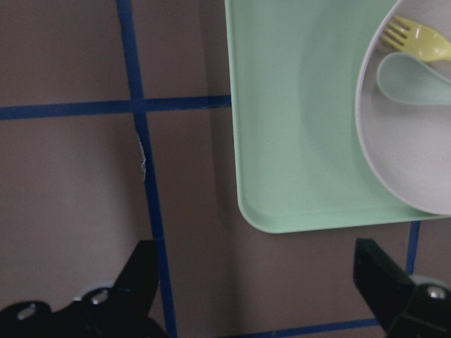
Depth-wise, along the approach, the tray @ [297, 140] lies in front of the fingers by 12cm.
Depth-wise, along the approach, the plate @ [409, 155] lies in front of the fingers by 14cm.
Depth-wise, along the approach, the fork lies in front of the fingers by 12cm.
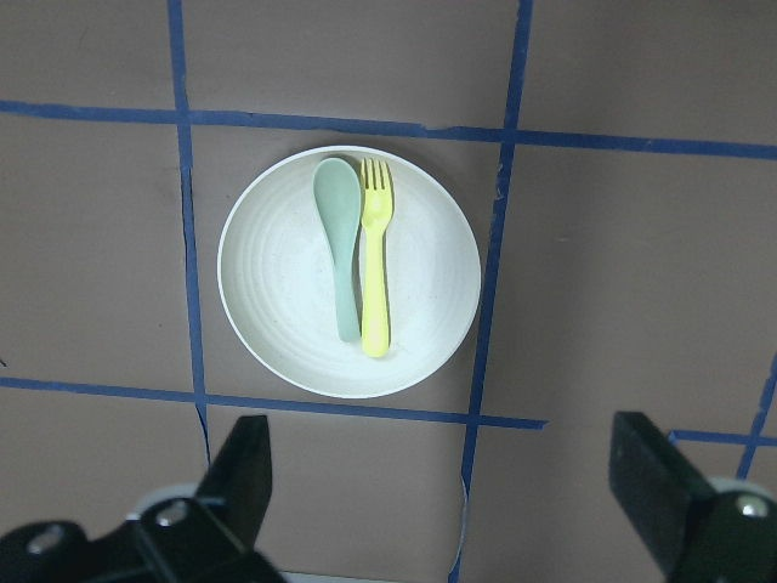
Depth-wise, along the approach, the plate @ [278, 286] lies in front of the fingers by 30cm.
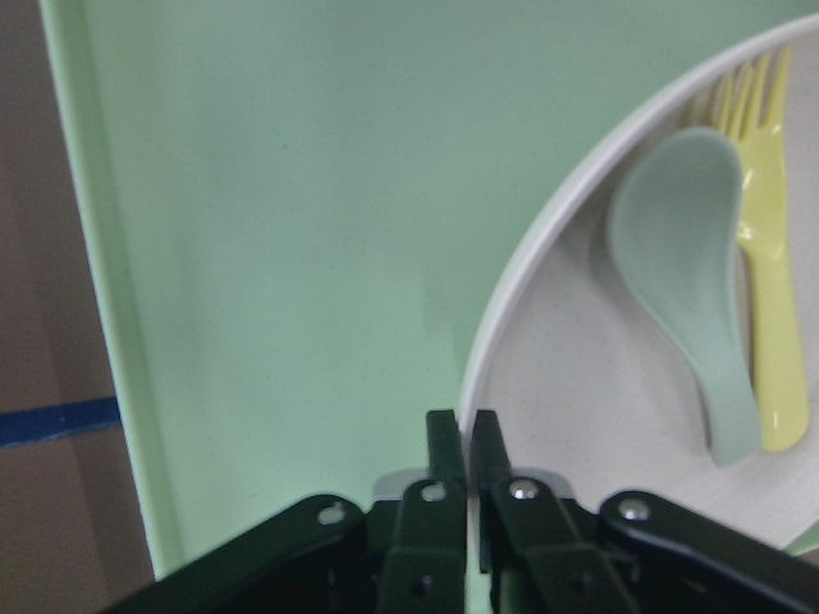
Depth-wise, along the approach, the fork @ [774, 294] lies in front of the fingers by 3cm.
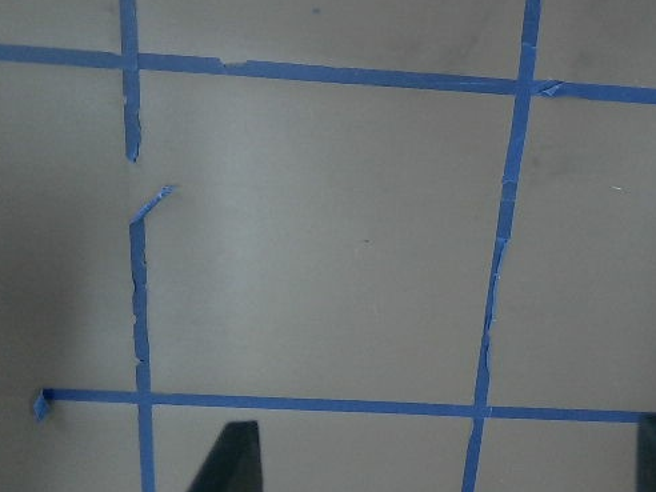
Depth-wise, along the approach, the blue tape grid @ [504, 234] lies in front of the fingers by 26cm.
